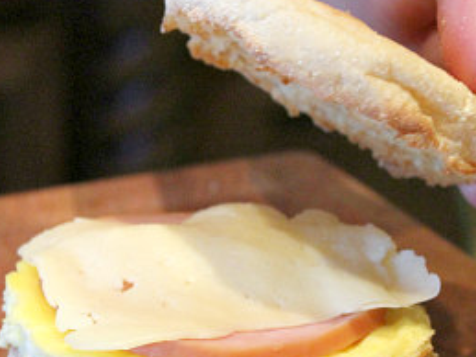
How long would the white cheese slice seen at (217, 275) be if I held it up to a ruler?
My estimate is 89 millimeters.
